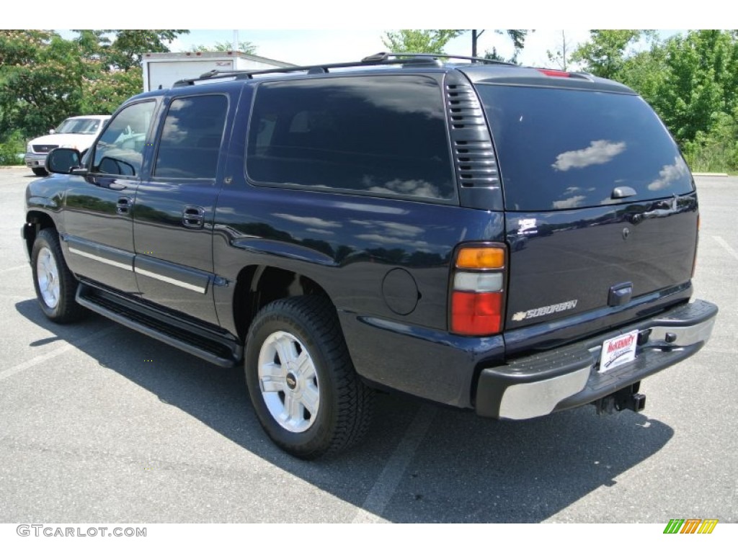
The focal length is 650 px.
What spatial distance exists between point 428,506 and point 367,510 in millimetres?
281

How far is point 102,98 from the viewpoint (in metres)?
27.8

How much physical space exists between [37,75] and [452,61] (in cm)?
2757

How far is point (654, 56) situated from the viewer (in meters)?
39.8

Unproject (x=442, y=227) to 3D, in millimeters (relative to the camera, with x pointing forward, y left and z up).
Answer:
(2637, -298, 198)

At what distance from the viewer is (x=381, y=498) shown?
10.0 feet

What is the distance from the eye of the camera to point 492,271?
2582mm

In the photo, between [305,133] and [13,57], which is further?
[13,57]

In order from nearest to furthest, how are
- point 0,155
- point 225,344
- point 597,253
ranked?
point 597,253, point 225,344, point 0,155

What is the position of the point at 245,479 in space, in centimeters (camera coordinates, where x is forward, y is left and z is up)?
(322, 62, -101)

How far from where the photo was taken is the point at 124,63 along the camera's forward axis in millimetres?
31516

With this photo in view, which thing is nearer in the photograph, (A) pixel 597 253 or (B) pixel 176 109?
(A) pixel 597 253

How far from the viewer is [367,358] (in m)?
2.94

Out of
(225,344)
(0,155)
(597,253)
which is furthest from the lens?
(0,155)

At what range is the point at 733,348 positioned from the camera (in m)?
5.02

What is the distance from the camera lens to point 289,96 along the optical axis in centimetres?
351

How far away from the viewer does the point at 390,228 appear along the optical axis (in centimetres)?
280

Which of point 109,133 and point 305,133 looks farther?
point 109,133

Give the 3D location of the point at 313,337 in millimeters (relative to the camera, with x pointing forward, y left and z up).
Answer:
(3137, 267, -295)

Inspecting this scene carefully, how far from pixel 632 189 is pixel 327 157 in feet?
4.87

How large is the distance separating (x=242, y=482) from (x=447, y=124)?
77.6 inches

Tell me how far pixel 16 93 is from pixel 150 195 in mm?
27196

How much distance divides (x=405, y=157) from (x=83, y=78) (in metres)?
28.8
